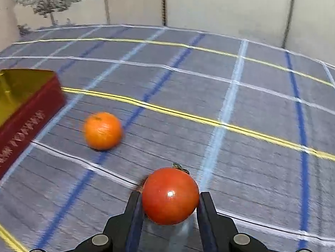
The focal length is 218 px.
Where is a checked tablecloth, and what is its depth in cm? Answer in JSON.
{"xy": [277, 122], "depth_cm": 25.5}
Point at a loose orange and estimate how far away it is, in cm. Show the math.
Pixel: (103, 130)
Opposite edges: (98, 112), (108, 150)
Apparent size = √((108 − 98)² + (150 − 112)²) = 39 px
Actual size ≈ 4.1 cm
Depth = focal length × actual size ÷ apparent size = 218 × 4.1 ÷ 39 = 22.9 cm
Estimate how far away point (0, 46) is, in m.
1.300
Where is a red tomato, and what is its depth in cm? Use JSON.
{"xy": [171, 196], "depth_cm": 10.4}
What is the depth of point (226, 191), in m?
0.190
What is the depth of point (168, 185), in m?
0.106
